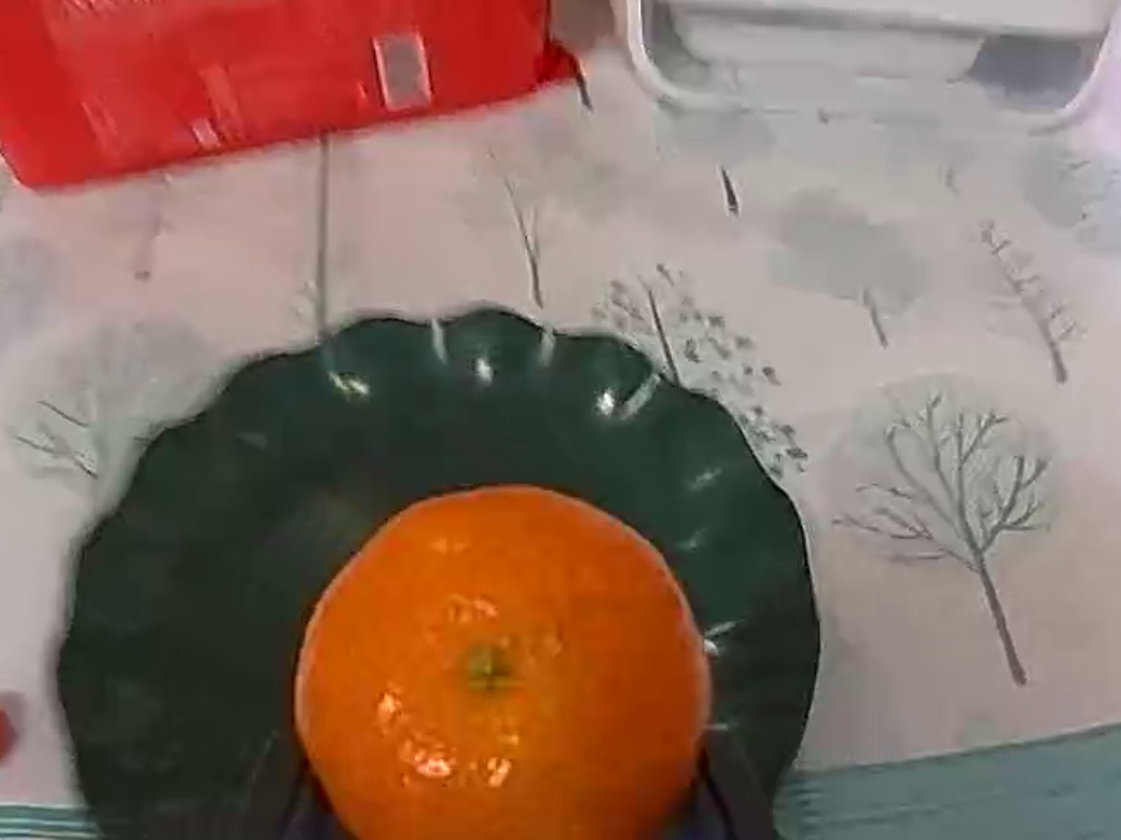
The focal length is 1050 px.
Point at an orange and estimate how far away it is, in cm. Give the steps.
Pixel: (501, 670)
Endpoints: (302, 646), (700, 741)
Size in pixels = sqrt((700 - 302)**2 + (741 - 646)**2) = 409 px
True size ~ 4.4 cm
Distance = focal length * true size / size in pixels = 1050 * 4.4 / 409 = 11.3 cm
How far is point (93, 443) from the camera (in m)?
0.396
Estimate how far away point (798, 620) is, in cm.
30.4
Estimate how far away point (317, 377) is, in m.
0.378
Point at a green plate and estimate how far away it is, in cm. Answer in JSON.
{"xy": [243, 506], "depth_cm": 35.9}
